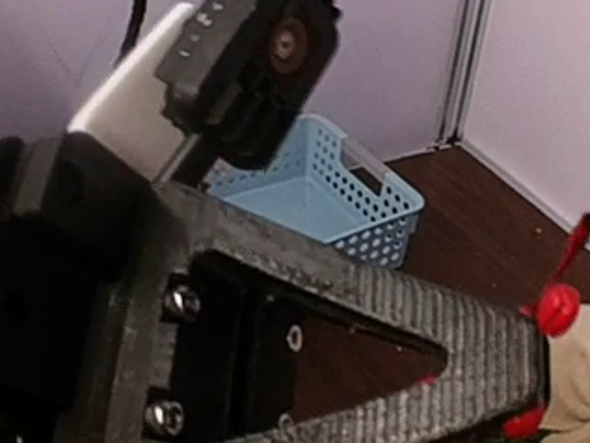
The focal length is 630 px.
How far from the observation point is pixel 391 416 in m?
0.098

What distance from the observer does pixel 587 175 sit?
27.73 inches

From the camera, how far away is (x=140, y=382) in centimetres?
10.9

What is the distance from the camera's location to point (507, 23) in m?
0.767

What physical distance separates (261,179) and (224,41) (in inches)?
23.40

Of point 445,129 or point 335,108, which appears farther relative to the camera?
point 445,129

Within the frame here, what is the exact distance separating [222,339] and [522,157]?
2.478 feet

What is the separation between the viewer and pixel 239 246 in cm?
11.7

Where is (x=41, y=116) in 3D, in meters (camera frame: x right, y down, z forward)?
(-0.271, -0.105, 0.630)

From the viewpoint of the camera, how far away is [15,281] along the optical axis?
4.17 inches

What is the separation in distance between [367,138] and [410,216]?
0.284m

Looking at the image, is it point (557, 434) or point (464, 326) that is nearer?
point (464, 326)

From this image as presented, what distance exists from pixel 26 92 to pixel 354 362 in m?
0.421

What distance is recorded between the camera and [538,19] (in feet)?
2.343

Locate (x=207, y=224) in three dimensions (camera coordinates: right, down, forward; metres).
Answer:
(-0.017, 0.001, 0.120)

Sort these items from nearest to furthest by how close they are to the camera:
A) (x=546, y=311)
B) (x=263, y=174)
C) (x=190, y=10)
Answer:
(x=546, y=311) → (x=190, y=10) → (x=263, y=174)

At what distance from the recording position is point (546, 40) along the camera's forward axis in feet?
2.333

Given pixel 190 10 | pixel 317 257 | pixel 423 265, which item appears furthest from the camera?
pixel 423 265

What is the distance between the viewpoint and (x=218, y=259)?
0.120 meters

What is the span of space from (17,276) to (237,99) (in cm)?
7.6

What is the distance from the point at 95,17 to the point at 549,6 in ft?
1.719

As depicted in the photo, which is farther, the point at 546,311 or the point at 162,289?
the point at 162,289

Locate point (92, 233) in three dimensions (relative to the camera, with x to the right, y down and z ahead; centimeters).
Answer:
(-3.8, 0.3, 11.5)
